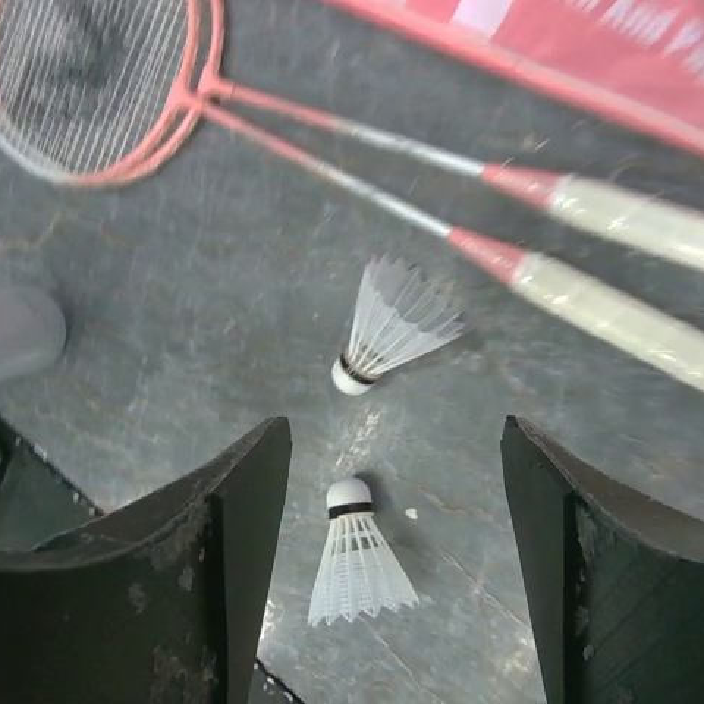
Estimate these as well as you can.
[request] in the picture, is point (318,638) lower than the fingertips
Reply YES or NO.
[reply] YES
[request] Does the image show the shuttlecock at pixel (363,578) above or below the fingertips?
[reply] below
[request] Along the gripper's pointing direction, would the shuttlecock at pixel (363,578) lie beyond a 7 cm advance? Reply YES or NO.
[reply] NO
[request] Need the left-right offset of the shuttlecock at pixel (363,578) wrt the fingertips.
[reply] 2.0 cm to the left
